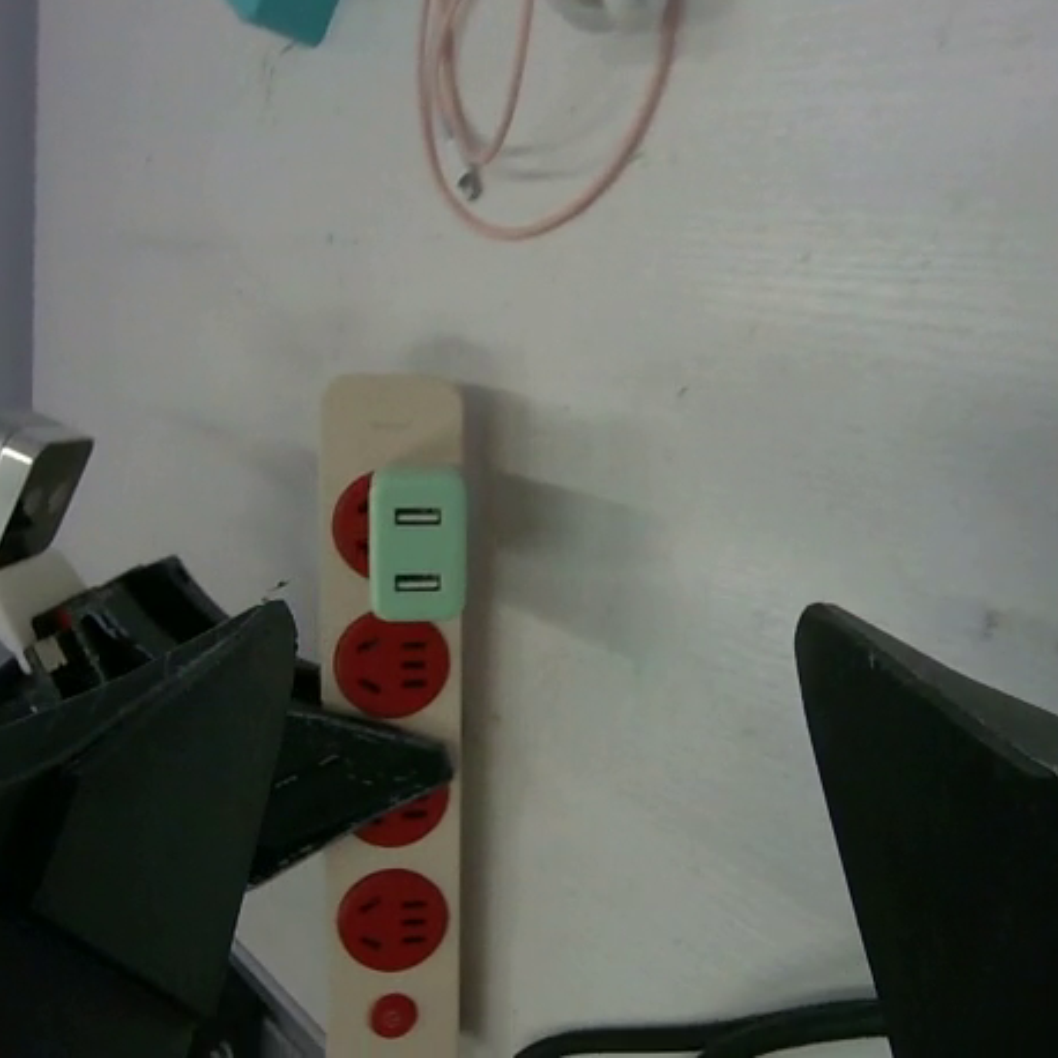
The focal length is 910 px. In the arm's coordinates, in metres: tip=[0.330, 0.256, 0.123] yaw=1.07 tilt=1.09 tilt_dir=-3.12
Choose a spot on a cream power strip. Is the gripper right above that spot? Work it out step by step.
Cream power strip: at (391, 428)
Where the gripper would land: (849, 589)
Gap right in the image ≈ -0.123 m
Gap up in the image ≈ 0.046 m
Image right, in the arm's axes = (cos(yaw), sin(yaw)) = (cos(1.07), sin(1.07)) = (0.480, 0.877)
Image up, in the arm's axes = (-sin(yaw), cos(yaw)) = (-0.877, 0.480)
Move = gap right * image right + gap up * image up = -0.123 * (0.480, 0.877) + 0.046 * (-0.877, 0.480) = (-0.099, -0.086) m
Goal = tip + move = (0.330, 0.256) + (-0.099, -0.086) = (0.231, 0.170) m
Length of the move = sqrt((-0.099)^2 + (-0.086)^2) = 0.131 m
Lined up (within 0.02 m)? 0.131 >= 0.02, so no
